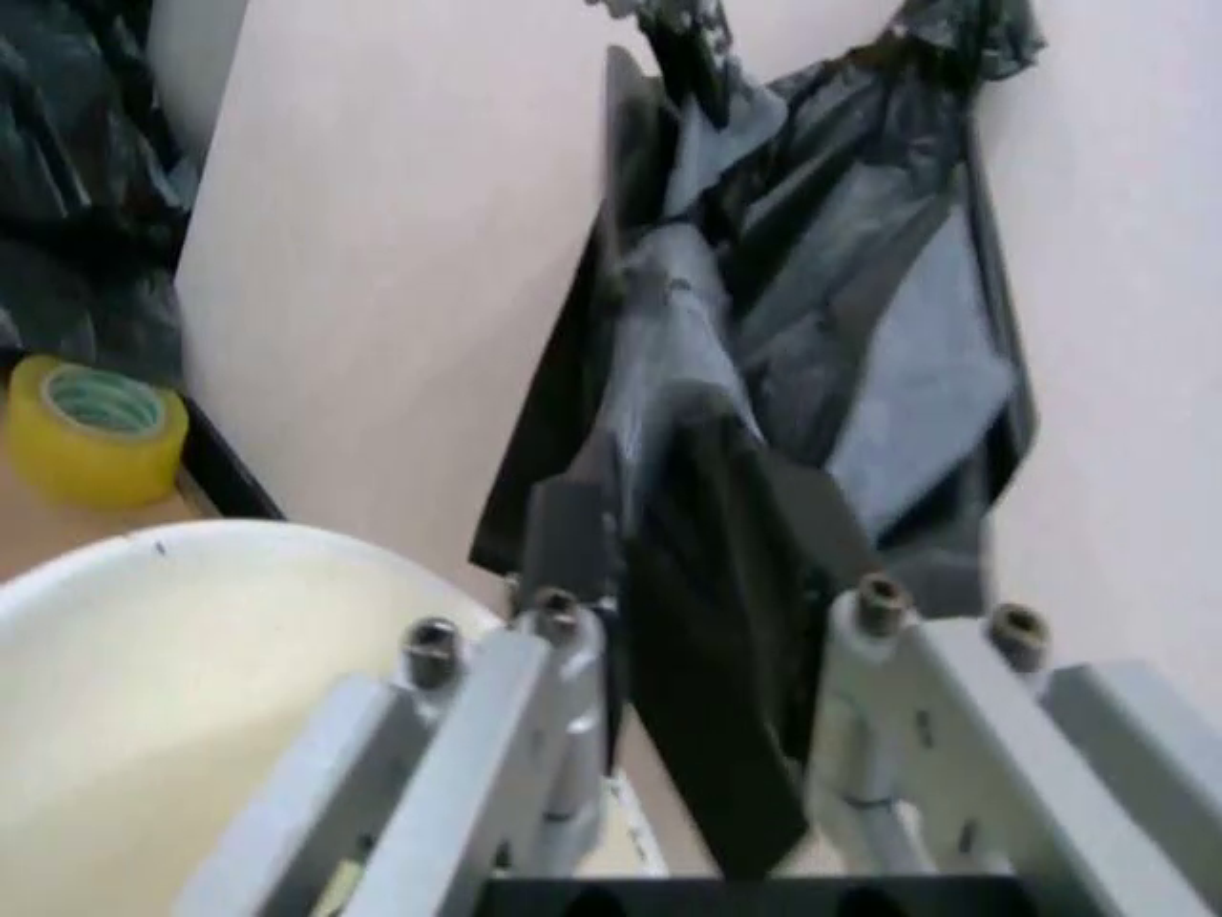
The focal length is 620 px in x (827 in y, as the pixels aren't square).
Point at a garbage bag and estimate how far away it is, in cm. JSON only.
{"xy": [837, 383], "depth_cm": 23.6}
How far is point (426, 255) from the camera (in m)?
0.551
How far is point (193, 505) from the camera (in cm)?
57.0
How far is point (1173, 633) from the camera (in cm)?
35.0
